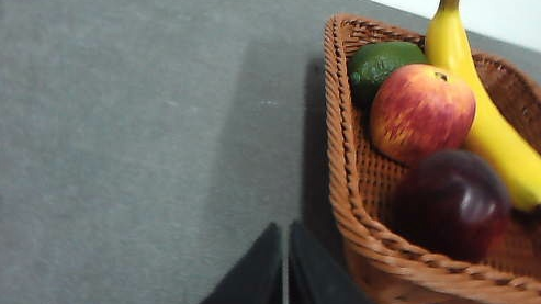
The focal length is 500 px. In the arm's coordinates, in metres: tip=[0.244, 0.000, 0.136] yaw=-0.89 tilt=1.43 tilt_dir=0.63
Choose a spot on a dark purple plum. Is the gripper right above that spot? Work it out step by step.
Dark purple plum: pixel (455, 202)
Where the gripper would land: below the image
Offset right in the image ≈ 0.109 m
Offset up in the image ≈ 0.116 m
Image right, in the arm's axes = (cos(yaw), sin(yaw)) = (cos(-0.89), sin(-0.89)) = (0.629, -0.777)
Image up, in the arm's axes = (-sin(yaw), cos(yaw)) = (0.777, 0.629)
Move = offset right · image right + offset up · image up = 0.109 · (0.629, -0.777) + 0.116 · (0.777, 0.629) = (0.159, -0.012) m
Goal = tip + move = (0.244, 0.000) + (0.159, -0.012) = (0.403, -0.012) m
Length of the move = √(0.159² + (-0.012)²) = 0.159 m
Lined up (within 0.02 m)? 0.159 ≥ 0.02, so no
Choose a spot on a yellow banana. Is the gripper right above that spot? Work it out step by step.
Yellow banana: pixel (486, 122)
Where the gripper would land: below the image
Offset right in the image ≈ 0.173 m
Offset up in the image ≈ 0.233 m
Image right, in the arm's axes = (cos(yaw), sin(yaw)) = (cos(-0.89), sin(-0.89)) = (0.629, -0.777)
Image up, in the arm's axes = (-sin(yaw), cos(yaw)) = (0.777, 0.629)
Move = offset right · image right + offset up · image up = 0.173 · (0.629, -0.777) + 0.233 · (0.777, 0.629) = (0.290, 0.012) m
Goal = tip + move = (0.244, 0.000) + (0.290, 0.012) = (0.534, 0.012) m
Length of the move = √(0.290² + 0.012²) = 0.290 m
Lined up (within 0.02 m)? 0.290 ≥ 0.02, so no
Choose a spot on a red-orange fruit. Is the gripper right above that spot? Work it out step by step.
Red-orange fruit: pixel (420, 113)
Where the gripper would land: below the image
Offset right in the image ≈ 0.107 m
Offset up in the image ≈ 0.197 m
Image right, in the arm's axes = (cos(yaw), sin(yaw)) = (cos(-0.89), sin(-0.89)) = (0.629, -0.777)
Image up, in the arm's axes = (-sin(yaw), cos(yaw)) = (0.777, 0.629)
Move = offset right · image right + offset up · image up = 0.107 · (0.629, -0.777) + 0.197 · (0.777, 0.629) = (0.220, 0.041) m
Goal = tip + move = (0.244, 0.000) + (0.220, 0.041) = (0.464, 0.041) m
Length of the move = √(0.220² + 0.041²) = 0.224 m
Lined up (within 0.02 m)? 0.224 ≥ 0.02, so no
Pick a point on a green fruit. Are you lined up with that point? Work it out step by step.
Green fruit: pixel (382, 65)
Where the gripper would land: below the image
Offset right in the image ≈ 0.092 m
Offset up in the image ≈ 0.266 m
Image right, in the arm's axes = (cos(yaw), sin(yaw)) = (cos(-0.89), sin(-0.89)) = (0.629, -0.777)
Image up, in the arm's axes = (-sin(yaw), cos(yaw)) = (0.777, 0.629)
Move = offset right · image right + offset up · image up = 0.092 · (0.629, -0.777) + 0.266 · (0.777, 0.629) = (0.265, 0.096) m
Goal = tip + move = (0.244, 0.000) + (0.265, 0.096) = (0.509, 0.096) m
Length of the move = √(0.265² + 0.096²) = 0.282 m
Lined up (within 0.02 m)? 0.282 ≥ 0.02, so no
